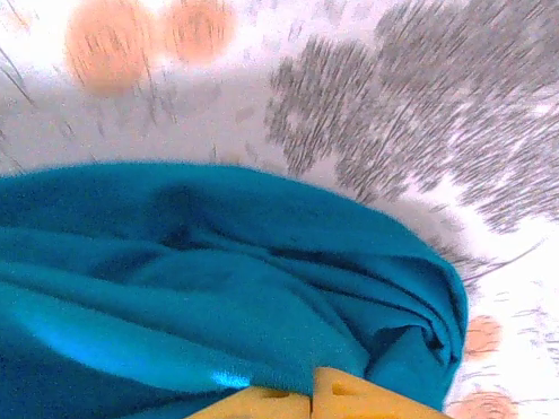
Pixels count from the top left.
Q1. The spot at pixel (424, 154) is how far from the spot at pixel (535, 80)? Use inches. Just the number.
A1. 2.1

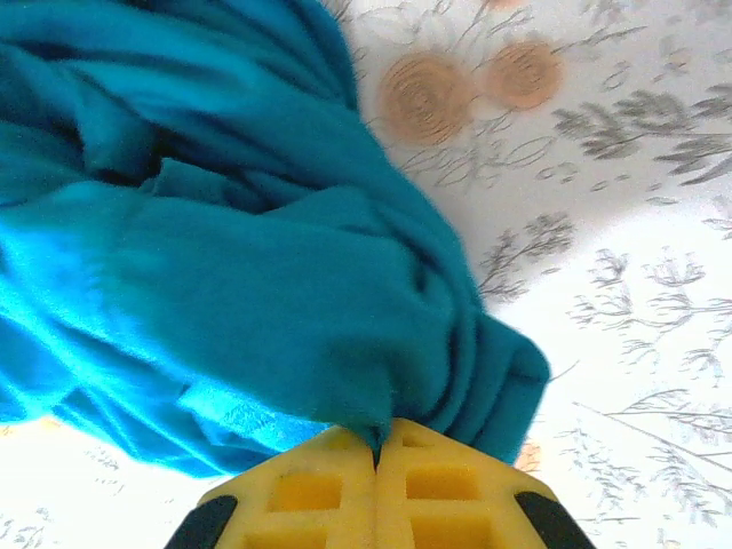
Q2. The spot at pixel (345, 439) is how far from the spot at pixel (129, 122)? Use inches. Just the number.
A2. 5.2

